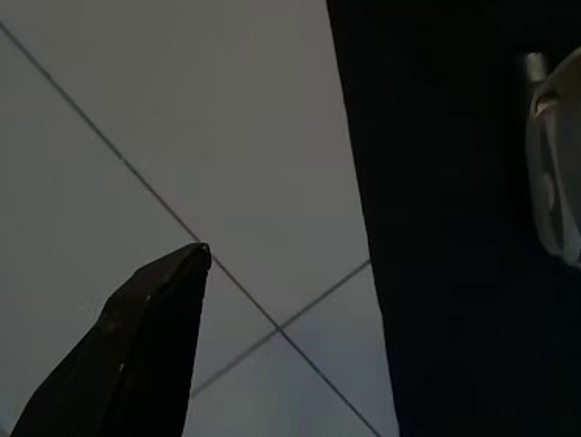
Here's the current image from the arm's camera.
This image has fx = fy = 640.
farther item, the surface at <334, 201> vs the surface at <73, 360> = surface at <334, 201>
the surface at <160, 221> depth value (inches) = 27.0
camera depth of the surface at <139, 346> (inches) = 3.2
